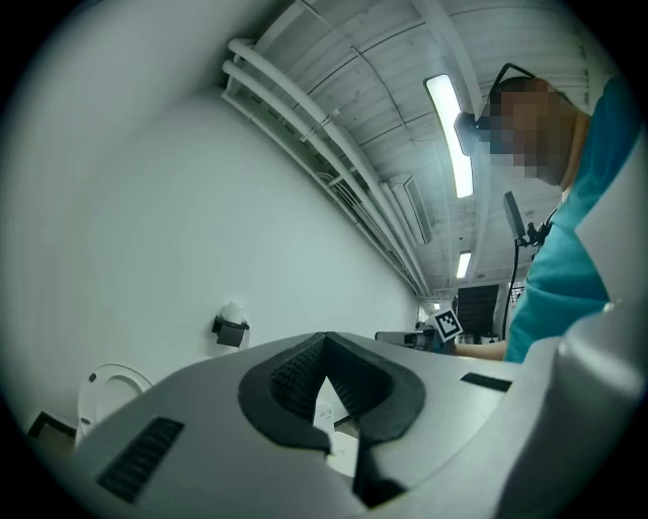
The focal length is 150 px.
* **closer to viewer the holder located at (x=230, y=329) vs the surface at (x=351, y=327):** the holder located at (x=230, y=329)
* **distance from the holder located at (x=230, y=329) to the surface at (x=345, y=227):** 1.4 m
* **the surface at (x=345, y=227) camera distance:** 1.7 m
* **the surface at (x=405, y=243) observed depth:** 2.0 m
* **far object the surface at (x=393, y=193) vs the surface at (x=209, y=286):** the surface at (x=393, y=193)
